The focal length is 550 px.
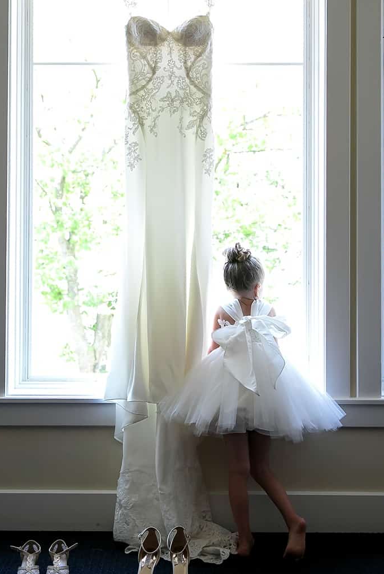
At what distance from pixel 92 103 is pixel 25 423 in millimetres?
1449

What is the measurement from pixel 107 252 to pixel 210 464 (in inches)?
40.8

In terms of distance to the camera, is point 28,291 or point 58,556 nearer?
point 58,556

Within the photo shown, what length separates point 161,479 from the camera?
7.17ft

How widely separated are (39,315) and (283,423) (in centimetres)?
122

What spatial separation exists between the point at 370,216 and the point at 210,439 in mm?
1167

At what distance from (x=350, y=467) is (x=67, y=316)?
4.63 feet

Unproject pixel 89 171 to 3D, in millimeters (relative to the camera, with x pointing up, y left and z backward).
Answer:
(532, 471, -2526)

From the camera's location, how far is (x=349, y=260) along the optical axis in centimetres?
235

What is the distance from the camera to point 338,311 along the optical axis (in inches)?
92.6

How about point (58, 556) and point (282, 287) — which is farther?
point (282, 287)

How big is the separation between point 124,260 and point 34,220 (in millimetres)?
582

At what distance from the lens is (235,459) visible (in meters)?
2.14

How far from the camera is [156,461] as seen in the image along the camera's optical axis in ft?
7.22

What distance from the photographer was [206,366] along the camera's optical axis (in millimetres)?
2159

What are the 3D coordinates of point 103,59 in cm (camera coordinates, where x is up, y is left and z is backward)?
(104, 41, -249)

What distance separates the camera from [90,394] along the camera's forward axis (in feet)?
7.99

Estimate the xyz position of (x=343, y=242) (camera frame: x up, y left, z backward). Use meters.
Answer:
(0.19, -0.65, -2.34)

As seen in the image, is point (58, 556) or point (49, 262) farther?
point (49, 262)

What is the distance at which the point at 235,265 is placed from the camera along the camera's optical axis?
223cm

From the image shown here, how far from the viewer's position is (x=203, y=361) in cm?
219
